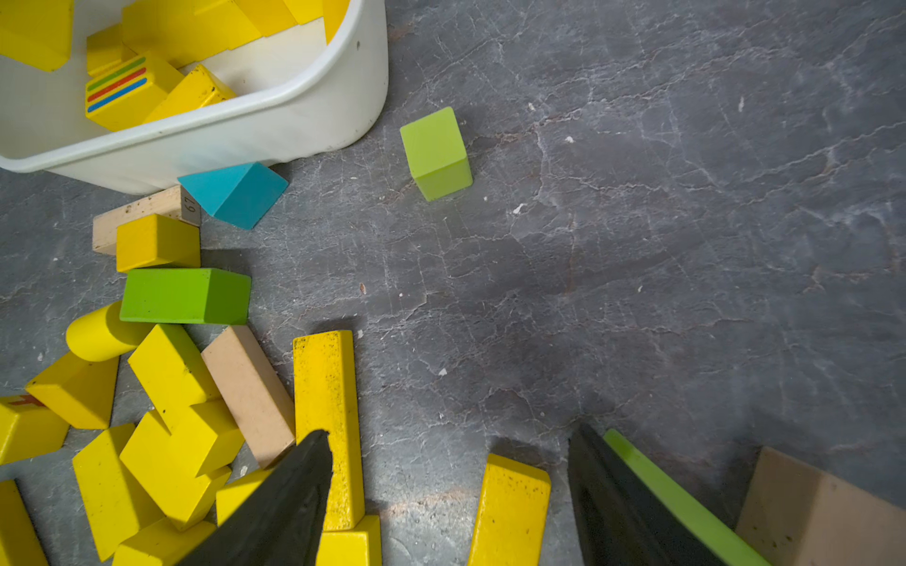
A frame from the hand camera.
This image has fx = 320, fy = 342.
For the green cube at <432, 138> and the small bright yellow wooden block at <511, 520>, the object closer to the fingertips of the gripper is the small bright yellow wooden block.
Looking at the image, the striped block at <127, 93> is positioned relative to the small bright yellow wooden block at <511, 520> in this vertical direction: up.
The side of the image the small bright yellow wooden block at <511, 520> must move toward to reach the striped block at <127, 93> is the left.
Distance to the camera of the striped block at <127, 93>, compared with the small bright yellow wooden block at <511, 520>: farther.
